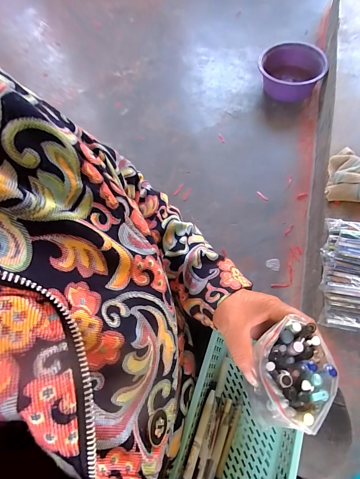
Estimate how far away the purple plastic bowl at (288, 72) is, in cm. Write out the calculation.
Endpoints: (258, 67), (328, 67)
Physical size ≈ 29.3 cm
Apparent size = 328 − 258 = 70 px
Focal length ≈ 260 px
Distance from the camera = focal length × physical size / apparent size = 260 × 29.3 / 70 = 108.8 cm
